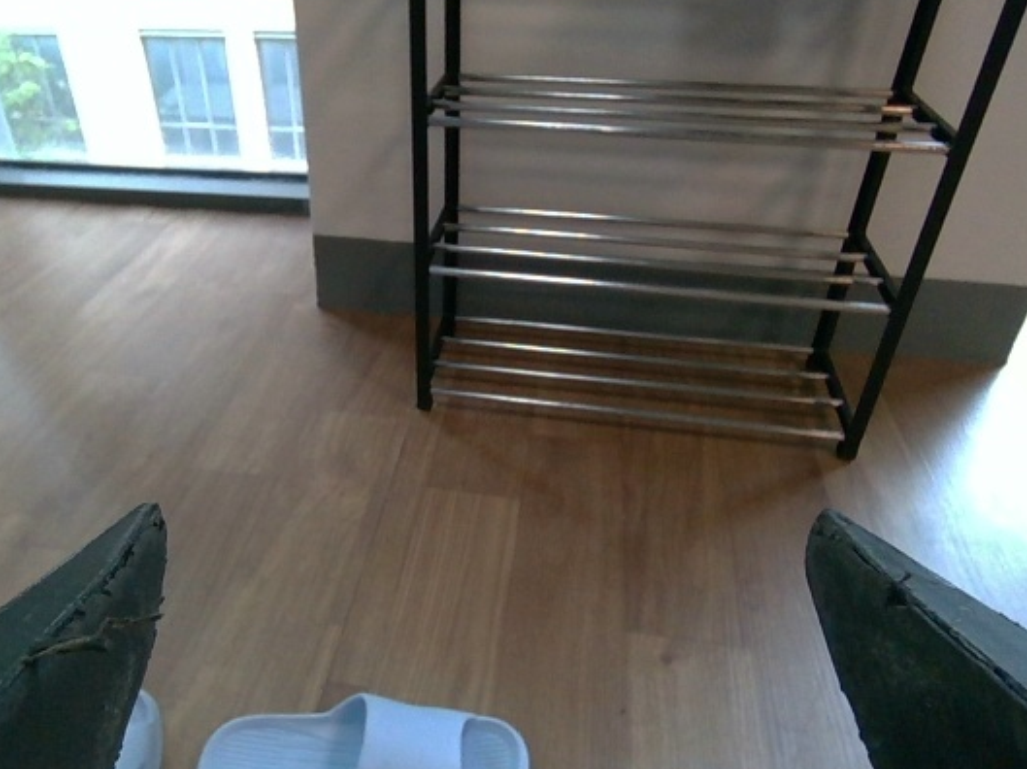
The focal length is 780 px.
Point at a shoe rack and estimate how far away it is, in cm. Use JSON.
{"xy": [765, 387], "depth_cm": 99.2}
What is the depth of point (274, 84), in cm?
153.1
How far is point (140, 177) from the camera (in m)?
1.608
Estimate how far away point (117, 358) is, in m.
1.068
